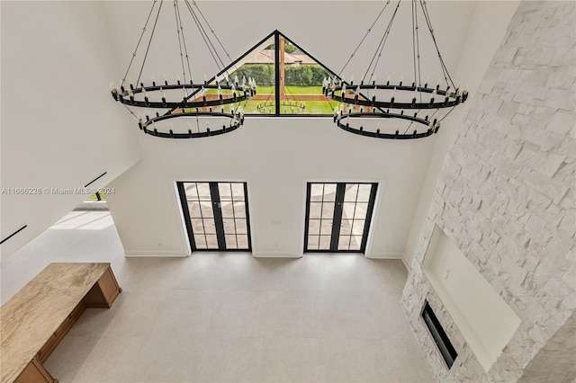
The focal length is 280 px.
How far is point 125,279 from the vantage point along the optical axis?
596 cm

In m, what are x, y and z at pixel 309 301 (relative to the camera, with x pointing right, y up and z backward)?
(0.42, -2.19, -5.47)

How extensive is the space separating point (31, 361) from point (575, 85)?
6.88 metres

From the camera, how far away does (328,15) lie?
4.21 metres

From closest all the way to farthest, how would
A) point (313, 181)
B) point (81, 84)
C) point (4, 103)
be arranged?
point (4, 103) → point (81, 84) → point (313, 181)

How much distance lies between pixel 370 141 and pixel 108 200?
558 cm

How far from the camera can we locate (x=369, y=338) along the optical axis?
15.7 feet

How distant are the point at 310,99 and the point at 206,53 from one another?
1.89 m

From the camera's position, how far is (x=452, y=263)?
4.08 meters

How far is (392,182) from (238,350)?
13.9 feet

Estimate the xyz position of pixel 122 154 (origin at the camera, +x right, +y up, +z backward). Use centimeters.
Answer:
(-291, 66, -484)

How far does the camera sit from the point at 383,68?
4.51 meters

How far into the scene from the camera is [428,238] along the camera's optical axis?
446 cm

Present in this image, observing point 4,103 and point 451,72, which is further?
point 451,72

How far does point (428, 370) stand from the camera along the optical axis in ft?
14.1

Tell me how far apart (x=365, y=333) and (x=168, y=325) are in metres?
3.54

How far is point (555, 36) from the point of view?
2.60m

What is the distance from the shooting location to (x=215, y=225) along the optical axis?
6449 millimetres

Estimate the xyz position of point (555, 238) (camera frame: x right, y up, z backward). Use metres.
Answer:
(2.42, -0.43, -2.48)

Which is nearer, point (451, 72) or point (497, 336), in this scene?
point (497, 336)

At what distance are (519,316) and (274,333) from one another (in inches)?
140

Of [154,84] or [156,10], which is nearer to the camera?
[154,84]

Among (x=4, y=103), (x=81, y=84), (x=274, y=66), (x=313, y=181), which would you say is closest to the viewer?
(x=4, y=103)
